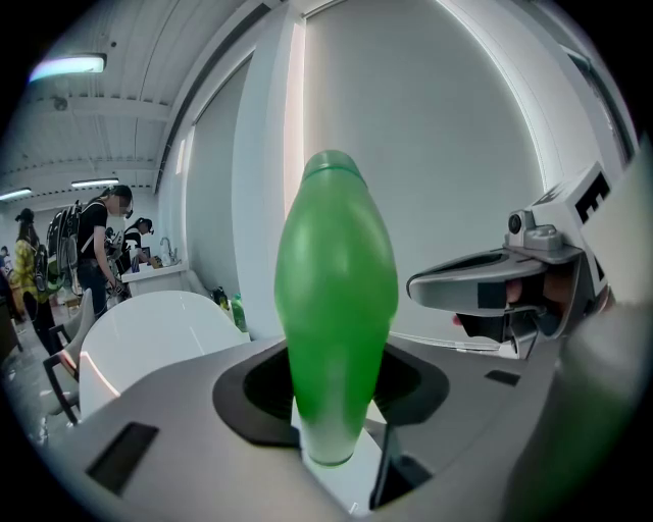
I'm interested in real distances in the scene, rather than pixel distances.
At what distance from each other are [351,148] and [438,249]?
1.275 feet

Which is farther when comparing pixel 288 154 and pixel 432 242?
pixel 288 154

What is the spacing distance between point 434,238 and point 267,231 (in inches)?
18.33

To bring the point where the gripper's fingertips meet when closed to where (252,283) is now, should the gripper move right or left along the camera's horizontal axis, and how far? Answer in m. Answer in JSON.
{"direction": "left", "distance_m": 0.272}

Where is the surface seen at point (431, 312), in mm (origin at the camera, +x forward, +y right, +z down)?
(376, 292, 151)

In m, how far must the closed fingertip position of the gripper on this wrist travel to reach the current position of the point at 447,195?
0.412

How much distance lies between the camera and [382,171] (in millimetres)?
385

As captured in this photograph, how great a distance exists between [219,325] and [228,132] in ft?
4.334

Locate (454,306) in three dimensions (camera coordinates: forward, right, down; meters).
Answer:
(0.095, 0.096, 0.036)

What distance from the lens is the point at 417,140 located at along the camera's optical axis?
0.318 meters

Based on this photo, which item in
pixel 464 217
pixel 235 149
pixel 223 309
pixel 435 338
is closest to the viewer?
pixel 464 217

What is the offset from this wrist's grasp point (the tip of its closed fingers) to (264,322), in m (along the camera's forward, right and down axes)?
(0.400, -0.236, 0.176)

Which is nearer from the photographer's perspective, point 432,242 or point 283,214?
point 432,242

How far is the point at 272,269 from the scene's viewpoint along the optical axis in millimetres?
465

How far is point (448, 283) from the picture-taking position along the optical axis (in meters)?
0.097

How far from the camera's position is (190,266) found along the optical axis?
1.381 meters

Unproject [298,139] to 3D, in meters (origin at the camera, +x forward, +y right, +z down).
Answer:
(0.481, -0.110, -0.448)

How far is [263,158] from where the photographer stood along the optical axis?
1.337 ft

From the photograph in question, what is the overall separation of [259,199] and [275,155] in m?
0.156

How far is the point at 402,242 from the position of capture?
1.277ft

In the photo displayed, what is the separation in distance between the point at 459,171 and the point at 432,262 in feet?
0.806

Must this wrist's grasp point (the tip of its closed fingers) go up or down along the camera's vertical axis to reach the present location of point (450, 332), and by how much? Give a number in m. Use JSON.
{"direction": "down", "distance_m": 0.162}

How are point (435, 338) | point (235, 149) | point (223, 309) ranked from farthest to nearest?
point (223, 309) → point (235, 149) → point (435, 338)

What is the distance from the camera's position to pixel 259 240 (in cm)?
45.8

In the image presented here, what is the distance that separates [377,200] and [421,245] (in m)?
0.173

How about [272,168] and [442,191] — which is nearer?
[442,191]

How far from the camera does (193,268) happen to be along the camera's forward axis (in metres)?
1.336
